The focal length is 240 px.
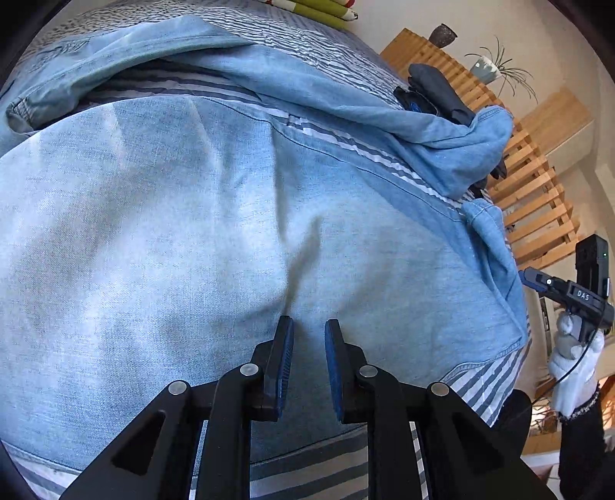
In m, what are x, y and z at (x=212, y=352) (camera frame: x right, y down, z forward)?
(-0.044, 0.042, 0.098)

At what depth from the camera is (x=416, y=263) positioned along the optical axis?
191 millimetres

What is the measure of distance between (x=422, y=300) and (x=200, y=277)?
16.7cm

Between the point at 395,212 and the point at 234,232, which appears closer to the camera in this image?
the point at 234,232

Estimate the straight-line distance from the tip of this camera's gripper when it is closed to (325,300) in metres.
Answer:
0.018

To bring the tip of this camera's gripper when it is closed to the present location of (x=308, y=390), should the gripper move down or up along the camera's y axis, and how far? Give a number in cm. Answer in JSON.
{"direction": "down", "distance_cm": 3.4}

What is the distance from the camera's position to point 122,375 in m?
0.072

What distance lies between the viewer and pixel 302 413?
0.106 meters

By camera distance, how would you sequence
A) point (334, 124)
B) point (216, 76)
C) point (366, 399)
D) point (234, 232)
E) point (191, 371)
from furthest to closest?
point (334, 124) → point (216, 76) → point (234, 232) → point (191, 371) → point (366, 399)

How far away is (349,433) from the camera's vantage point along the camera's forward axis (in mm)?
111

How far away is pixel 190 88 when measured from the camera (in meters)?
0.151

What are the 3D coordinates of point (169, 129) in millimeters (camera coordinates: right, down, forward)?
(-88, -84, 112)

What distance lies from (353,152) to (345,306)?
0.533 feet

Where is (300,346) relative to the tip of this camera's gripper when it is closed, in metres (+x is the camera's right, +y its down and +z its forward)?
(-0.004, 0.010, -0.010)

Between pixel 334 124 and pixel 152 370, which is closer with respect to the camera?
pixel 152 370

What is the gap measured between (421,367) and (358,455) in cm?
8.3

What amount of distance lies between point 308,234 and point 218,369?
0.310 ft

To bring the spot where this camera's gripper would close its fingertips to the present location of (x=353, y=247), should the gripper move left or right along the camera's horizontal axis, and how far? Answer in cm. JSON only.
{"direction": "right", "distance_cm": 3.2}

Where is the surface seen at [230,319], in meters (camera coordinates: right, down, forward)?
(-0.037, 0.027, 0.107)

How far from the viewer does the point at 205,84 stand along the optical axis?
6.31 inches

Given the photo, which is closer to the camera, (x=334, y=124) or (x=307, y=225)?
(x=307, y=225)

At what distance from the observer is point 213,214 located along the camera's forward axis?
0.122 meters

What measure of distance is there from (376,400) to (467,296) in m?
0.218

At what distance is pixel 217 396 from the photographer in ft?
0.198

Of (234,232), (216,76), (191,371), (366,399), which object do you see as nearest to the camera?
(366,399)

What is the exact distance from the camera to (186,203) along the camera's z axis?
115 millimetres

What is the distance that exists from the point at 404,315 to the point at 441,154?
0.260 meters
